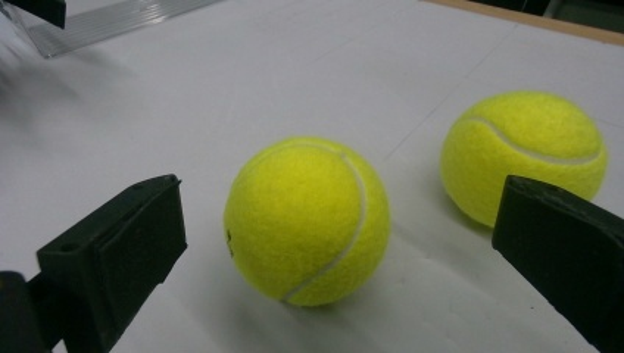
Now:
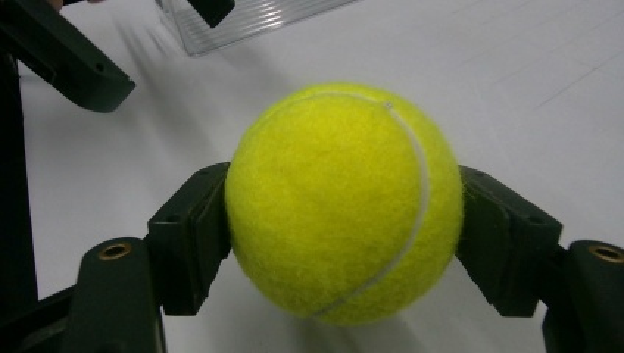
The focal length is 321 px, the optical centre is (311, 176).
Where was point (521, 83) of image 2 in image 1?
[301, 50]
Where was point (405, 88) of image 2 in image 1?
[220, 62]
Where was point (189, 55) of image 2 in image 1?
[44, 57]
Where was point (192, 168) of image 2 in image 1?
[46, 131]
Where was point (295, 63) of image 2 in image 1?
[138, 56]
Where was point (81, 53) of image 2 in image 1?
moved
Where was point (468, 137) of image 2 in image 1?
[257, 85]
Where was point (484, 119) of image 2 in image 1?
[270, 74]
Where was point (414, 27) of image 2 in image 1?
[236, 23]
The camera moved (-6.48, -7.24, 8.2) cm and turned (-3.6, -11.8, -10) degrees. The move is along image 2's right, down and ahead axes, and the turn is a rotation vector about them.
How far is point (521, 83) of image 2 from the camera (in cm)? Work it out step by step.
In image 1: (301, 50)
Lens distortion: small
With the camera's turn undone = (301, 50) rotated by (3.6, 11.8, 10) degrees = (393, 29)
Disparity in x = 393 - 521 = -128 px
Pixels from centre = 393 - 311 = 82 px
Depth = (focal length · move right - pixels from centre · move ahead) / disparity = (321 · (-6.48) - 82 · 8.2) / (-128) = (-2080.08 - 672.4) / (-128) = -2752.48 / (-128) = 21.5 cm
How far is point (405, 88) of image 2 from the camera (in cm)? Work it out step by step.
In image 1: (220, 62)
Lens distortion: small
With the camera's turn undone = (220, 62) rotated by (3.6, 11.8, 10) degrees = (309, 34)
Disparity in x = 309 - 405 = -96 px
Pixels from centre = 309 - 311 = -2 px
Depth = (focal length · move right - pixels from centre · move ahead) / disparity = (321 · (-6.48) - (-2) · 8.2) / (-96) = (-2080.08 - (-16.4)) / (-96) = -2063.68 / (-96) = 21.5 cm
